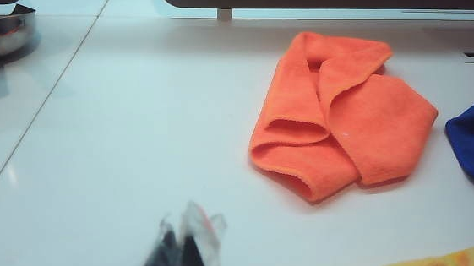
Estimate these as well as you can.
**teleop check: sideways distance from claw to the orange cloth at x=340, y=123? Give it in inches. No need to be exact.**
About 5 in to the right.

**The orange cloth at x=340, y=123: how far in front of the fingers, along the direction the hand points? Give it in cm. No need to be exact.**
Roughly 23 cm ahead of the tips.

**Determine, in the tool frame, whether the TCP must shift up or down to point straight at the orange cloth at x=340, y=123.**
The gripper should go down.

